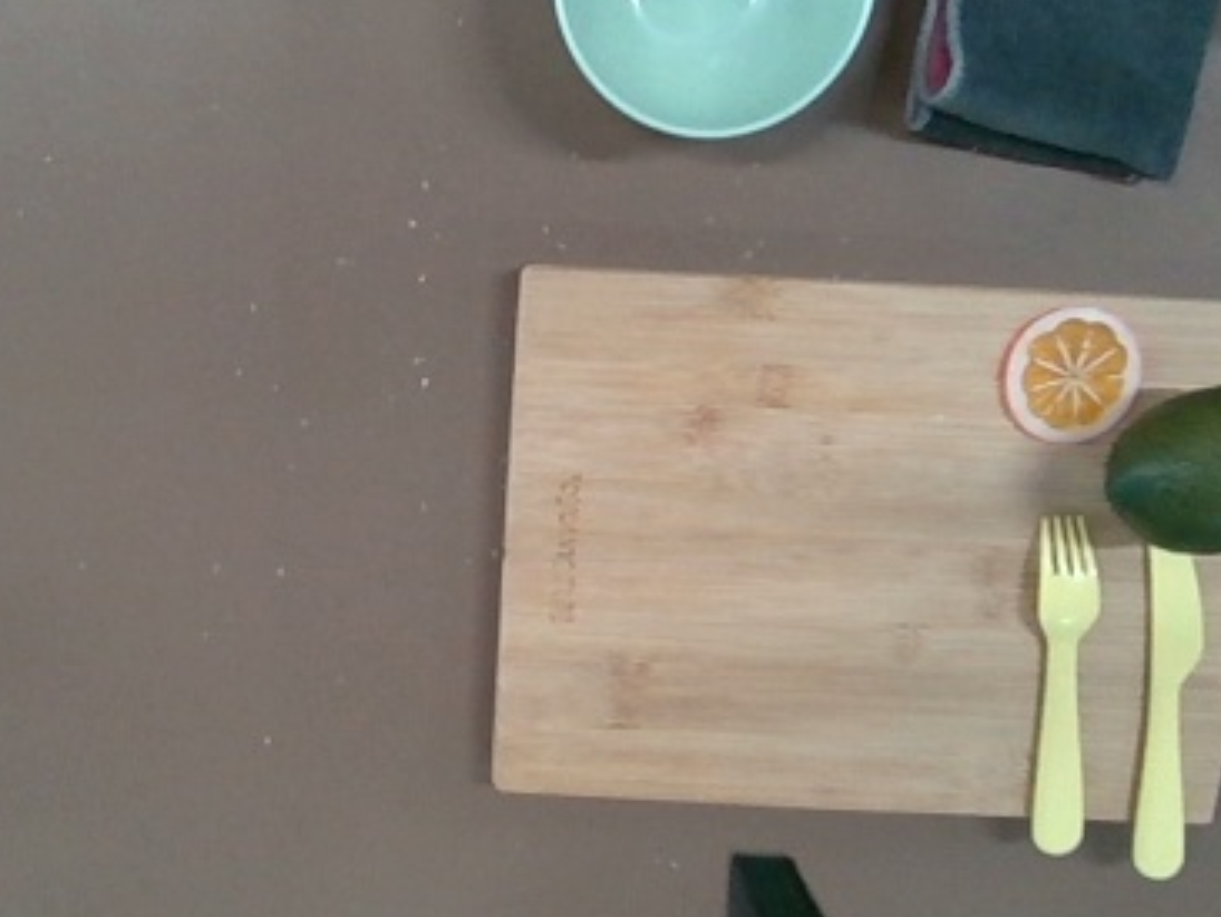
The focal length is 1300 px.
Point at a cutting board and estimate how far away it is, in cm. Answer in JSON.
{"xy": [781, 493], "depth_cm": 55.6}
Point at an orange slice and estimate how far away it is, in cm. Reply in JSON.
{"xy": [1072, 376], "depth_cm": 53.8}
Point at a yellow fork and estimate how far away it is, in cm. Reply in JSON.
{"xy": [1072, 600], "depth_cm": 55.0}
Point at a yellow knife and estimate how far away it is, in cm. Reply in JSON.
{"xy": [1175, 590], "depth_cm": 55.4}
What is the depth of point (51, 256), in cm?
55.9
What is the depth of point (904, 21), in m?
0.529
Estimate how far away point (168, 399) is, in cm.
57.1
